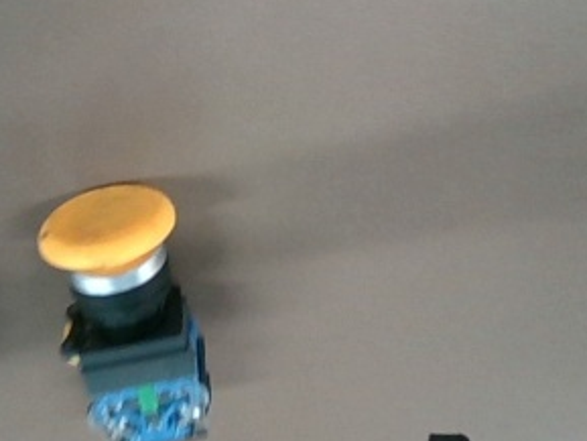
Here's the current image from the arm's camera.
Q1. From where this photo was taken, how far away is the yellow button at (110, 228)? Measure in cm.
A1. I'd estimate 21.7cm.

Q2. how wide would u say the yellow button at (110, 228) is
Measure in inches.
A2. About 1.5in across.

